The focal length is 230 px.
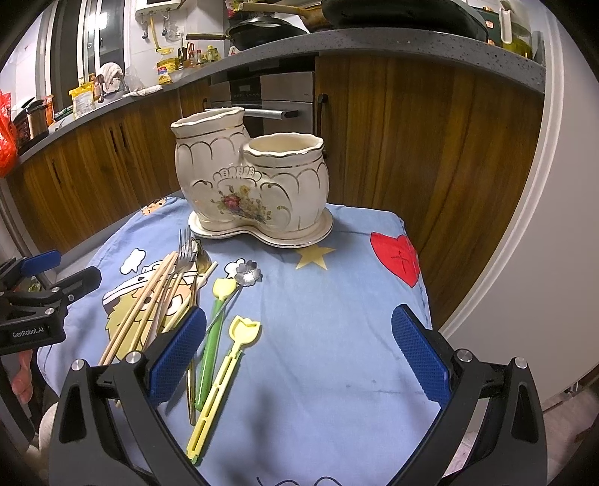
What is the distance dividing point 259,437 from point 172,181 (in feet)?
4.828

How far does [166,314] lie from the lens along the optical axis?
0.197 meters

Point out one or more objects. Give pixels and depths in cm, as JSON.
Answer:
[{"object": "holder", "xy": [250, 187], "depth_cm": 21.3}]

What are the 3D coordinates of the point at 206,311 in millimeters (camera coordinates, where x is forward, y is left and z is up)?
(204, 87, -64)

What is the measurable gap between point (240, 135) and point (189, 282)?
0.166 metres

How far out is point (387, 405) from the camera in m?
0.129

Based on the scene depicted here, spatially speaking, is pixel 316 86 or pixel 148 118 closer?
pixel 316 86

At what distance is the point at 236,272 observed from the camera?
0.798 feet

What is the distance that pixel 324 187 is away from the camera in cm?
22.4

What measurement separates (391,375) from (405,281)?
0.107 meters

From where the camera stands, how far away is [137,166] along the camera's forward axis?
1045 millimetres

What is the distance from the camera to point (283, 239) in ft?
0.816

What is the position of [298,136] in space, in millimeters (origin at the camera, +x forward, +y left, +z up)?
(236, -2, 120)

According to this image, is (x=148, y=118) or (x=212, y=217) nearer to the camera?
(x=212, y=217)

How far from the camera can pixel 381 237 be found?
10.83 inches

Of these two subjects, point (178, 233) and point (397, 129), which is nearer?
point (178, 233)

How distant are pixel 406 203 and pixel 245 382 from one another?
389 mm

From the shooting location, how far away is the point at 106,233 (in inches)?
42.29
